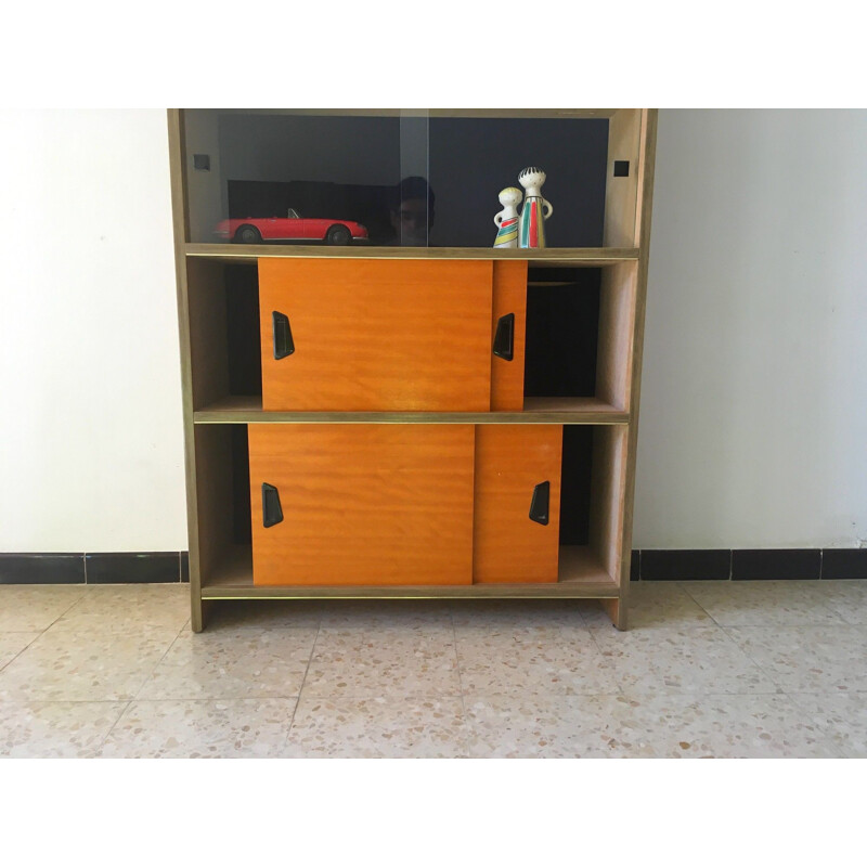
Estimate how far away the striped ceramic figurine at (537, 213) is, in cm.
194.4
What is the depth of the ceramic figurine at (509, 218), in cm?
194.4
